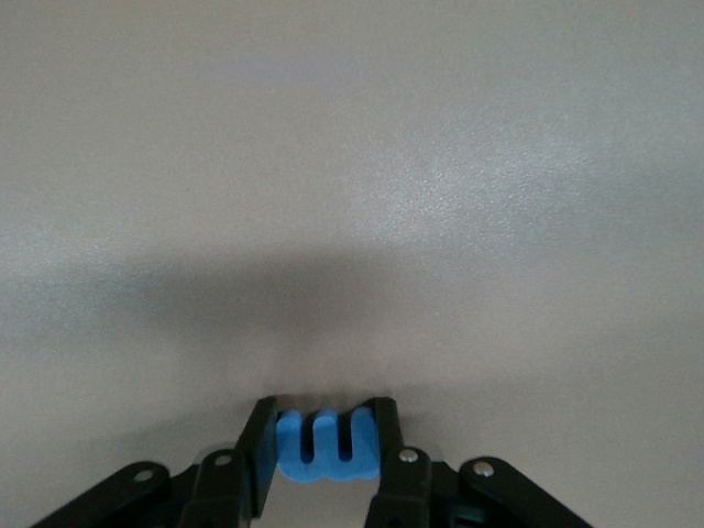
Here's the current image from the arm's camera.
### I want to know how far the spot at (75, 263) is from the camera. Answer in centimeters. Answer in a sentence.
It's 15.0 cm away.

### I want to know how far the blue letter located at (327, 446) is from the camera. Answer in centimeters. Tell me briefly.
Close to 14.6 cm.

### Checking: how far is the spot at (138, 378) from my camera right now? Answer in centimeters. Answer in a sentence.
The spot at (138, 378) sits about 15.2 cm away.

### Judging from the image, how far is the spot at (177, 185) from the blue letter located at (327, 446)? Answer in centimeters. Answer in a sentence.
That's roughly 10.4 cm.

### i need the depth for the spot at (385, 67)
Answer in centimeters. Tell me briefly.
Maybe 14.7 cm.

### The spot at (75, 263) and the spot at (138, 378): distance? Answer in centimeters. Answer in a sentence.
They're about 4.7 cm apart.

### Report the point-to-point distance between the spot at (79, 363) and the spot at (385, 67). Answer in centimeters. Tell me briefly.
Best guess: 15.1 cm.

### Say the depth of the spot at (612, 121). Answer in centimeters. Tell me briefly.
Around 14.8 cm.

